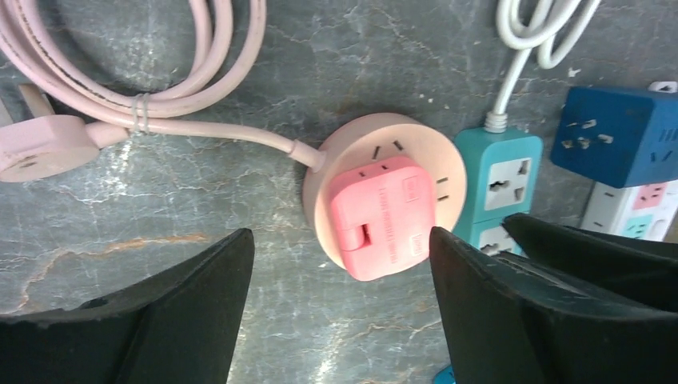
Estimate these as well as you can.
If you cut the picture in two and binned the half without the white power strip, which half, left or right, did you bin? left
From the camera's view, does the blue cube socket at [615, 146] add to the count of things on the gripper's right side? yes
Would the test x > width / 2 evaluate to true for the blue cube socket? yes
